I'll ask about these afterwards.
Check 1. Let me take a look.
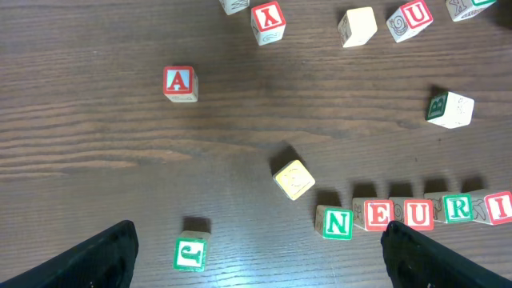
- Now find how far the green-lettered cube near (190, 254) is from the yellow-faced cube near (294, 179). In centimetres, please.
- about 12.3cm
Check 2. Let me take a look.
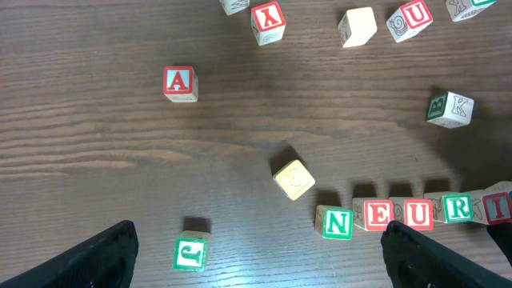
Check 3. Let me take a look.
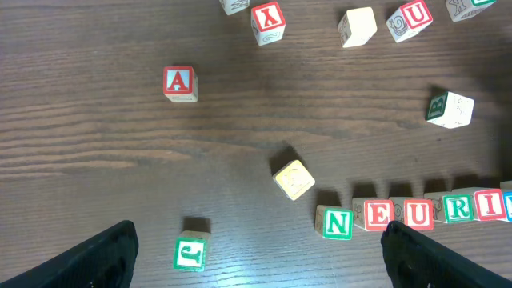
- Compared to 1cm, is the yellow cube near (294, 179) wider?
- yes
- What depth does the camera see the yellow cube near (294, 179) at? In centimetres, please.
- about 26.1cm
